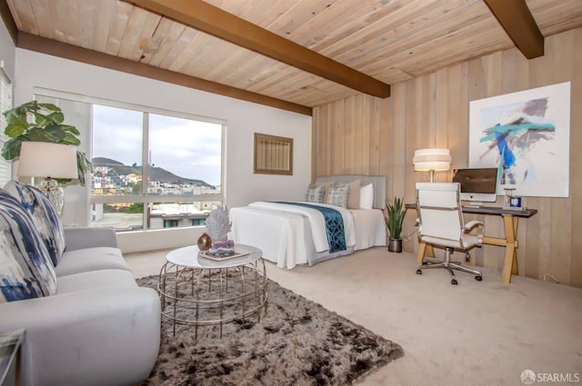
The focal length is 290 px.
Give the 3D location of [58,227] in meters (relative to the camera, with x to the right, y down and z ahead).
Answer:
(-1.70, 0.25, 2.09)

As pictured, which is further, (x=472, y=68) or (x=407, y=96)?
(x=407, y=96)

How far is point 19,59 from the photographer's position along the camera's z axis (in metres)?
3.20

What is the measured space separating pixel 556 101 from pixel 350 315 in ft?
10.1

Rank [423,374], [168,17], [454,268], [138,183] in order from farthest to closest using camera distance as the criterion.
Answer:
[138,183] > [454,268] > [168,17] > [423,374]

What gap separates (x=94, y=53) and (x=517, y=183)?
531cm

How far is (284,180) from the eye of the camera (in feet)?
18.8

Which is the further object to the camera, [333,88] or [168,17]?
[333,88]

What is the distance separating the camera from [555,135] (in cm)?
298

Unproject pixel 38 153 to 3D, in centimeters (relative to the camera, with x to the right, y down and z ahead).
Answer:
(-204, -32, 232)

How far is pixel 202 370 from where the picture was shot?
1496mm

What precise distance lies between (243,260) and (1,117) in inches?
116

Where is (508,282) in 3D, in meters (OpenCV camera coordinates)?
(2.20, 0.91, 2.90)

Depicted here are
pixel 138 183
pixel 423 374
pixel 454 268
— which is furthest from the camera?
pixel 138 183

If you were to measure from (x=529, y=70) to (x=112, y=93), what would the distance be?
5019mm

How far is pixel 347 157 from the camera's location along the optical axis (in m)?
5.24

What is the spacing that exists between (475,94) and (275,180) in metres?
3.44

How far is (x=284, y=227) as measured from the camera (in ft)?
10.8

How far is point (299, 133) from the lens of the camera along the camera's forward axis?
589 centimetres

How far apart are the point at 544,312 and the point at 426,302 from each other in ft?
2.83

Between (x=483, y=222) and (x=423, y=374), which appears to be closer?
(x=423, y=374)

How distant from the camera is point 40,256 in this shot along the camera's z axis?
118 centimetres

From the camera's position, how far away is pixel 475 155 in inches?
140
